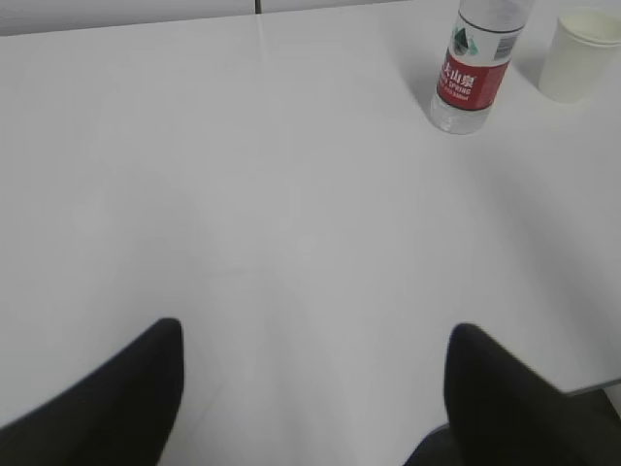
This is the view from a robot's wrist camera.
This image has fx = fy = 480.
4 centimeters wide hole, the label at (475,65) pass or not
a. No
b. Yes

a

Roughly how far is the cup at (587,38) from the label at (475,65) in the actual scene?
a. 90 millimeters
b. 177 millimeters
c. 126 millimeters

c

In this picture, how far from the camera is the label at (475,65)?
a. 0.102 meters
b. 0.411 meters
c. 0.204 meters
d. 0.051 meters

b

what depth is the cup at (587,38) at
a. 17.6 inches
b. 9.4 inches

a

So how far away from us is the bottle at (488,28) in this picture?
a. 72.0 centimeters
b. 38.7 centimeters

b

